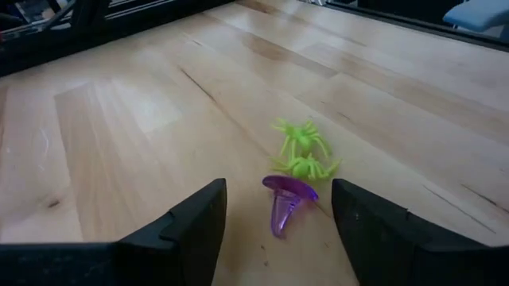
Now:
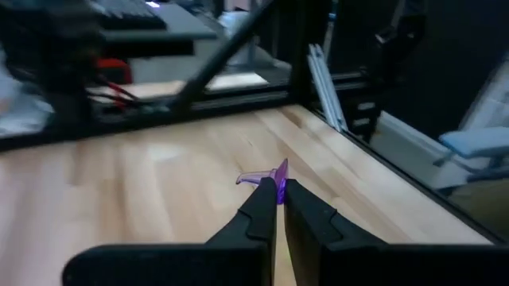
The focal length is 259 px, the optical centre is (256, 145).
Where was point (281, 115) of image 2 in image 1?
[242, 7]
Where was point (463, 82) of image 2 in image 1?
out of view
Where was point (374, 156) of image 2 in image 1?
[380, 20]
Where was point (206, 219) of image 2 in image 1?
[133, 149]
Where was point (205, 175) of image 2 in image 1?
[134, 94]
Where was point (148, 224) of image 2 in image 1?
[35, 178]
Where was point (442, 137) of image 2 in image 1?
[448, 16]
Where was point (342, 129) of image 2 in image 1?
[325, 2]
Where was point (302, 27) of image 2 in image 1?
out of view
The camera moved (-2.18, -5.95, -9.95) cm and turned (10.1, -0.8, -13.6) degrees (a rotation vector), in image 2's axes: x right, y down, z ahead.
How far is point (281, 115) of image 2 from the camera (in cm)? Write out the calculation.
Same point in image 1: (242, 7)
Lens distortion: small
Corrected for the turn = (242, 7) rotated by (-10.1, 0.8, 13.6) degrees = (272, 62)
Shift in y = 62 − 115 = -53 px
Pixels from centre = 62 − 145 = -83 px
Depth = (focal length × move down − pixels from centre × move ahead) / shift = (259 × (-5.95) − (-83) × (-9.95)) / (-53) = (-1541.05 − 825.85) / (-53) = -2366.9 / (-53) = 44.7 cm
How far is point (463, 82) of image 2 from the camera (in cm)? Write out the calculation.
Same point in image 1: out of view, so can't triangulate
Estimated depth ≈ 161.0 cm
